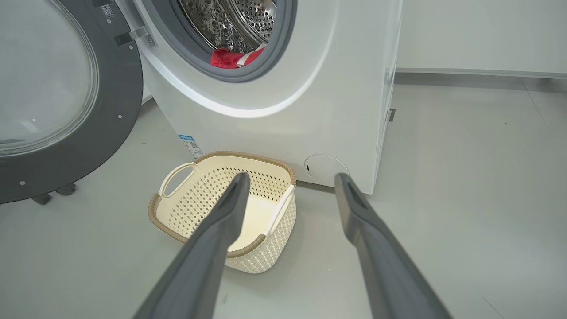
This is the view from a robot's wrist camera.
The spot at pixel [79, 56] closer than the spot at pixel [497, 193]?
Yes.
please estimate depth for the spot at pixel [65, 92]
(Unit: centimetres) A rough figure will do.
34 centimetres.
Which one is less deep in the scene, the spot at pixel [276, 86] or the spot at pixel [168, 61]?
The spot at pixel [276, 86].
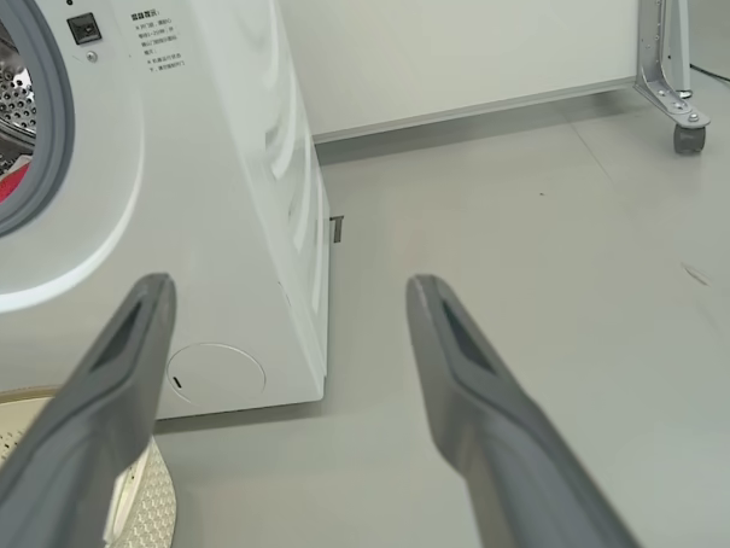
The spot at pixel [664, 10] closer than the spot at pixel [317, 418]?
No.
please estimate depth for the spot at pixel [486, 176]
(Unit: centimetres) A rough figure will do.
96 centimetres.
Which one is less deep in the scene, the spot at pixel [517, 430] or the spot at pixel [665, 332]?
The spot at pixel [517, 430].
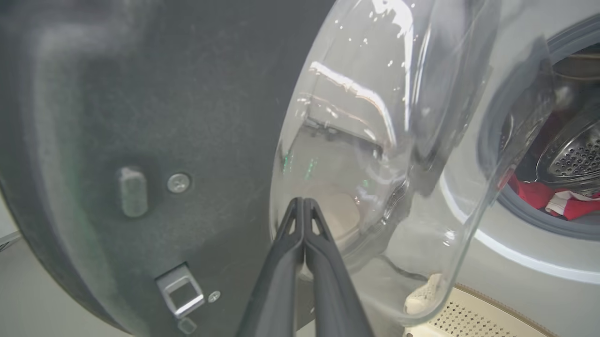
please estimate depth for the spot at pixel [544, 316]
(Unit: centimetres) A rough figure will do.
36 centimetres.
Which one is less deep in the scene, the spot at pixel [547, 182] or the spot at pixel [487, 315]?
The spot at pixel [547, 182].
